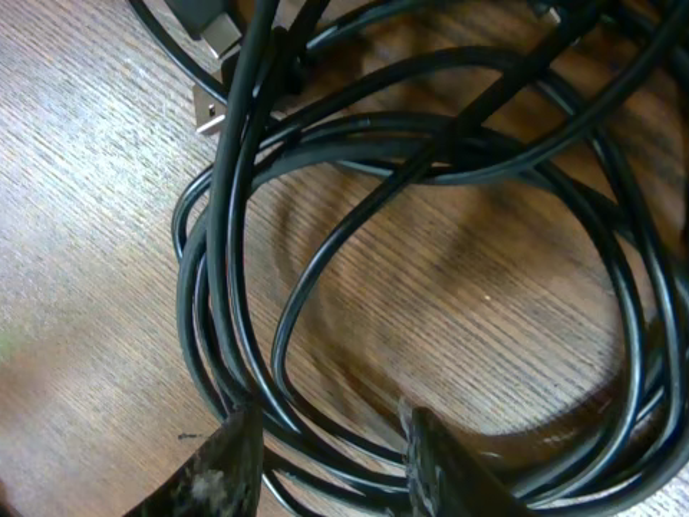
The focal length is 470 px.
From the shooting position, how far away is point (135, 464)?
7.59 inches

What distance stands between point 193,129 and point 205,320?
0.051 m

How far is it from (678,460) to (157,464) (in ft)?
0.574

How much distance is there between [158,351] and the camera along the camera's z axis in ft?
0.526

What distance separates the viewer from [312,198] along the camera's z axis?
4.53 inches

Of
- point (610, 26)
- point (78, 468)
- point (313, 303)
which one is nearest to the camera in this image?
point (610, 26)

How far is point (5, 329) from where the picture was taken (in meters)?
0.200

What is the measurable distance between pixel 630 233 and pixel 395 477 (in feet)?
0.289

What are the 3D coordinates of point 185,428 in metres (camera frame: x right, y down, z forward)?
(-0.058, 0.062, 0.170)

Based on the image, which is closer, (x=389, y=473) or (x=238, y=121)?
(x=238, y=121)

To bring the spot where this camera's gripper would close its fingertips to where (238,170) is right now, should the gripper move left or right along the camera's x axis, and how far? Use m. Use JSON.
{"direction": "left", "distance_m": 0.021}

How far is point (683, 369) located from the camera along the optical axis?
8.8cm

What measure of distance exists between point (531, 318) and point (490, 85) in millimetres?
50

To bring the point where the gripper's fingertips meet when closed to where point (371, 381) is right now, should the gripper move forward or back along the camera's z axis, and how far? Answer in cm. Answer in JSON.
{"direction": "forward", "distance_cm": 3.2}

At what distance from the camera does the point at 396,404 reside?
12.6cm

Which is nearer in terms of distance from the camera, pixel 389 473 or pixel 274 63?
pixel 274 63

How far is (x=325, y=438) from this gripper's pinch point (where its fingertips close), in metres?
0.048

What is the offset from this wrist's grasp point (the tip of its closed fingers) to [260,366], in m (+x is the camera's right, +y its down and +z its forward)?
(-0.020, -0.007, 0.025)

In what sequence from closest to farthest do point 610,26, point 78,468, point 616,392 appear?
point 610,26, point 616,392, point 78,468

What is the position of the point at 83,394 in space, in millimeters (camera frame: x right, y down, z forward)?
(-108, 56, 191)

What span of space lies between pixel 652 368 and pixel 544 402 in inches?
0.95

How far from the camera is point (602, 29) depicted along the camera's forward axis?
8.0 cm

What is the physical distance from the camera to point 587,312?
0.318 ft

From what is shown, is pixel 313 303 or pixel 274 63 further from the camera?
pixel 313 303

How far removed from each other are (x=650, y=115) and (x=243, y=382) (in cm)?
11.0

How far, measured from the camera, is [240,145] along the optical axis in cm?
9.9

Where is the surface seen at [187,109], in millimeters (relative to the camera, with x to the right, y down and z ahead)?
(-41, -39, 121)
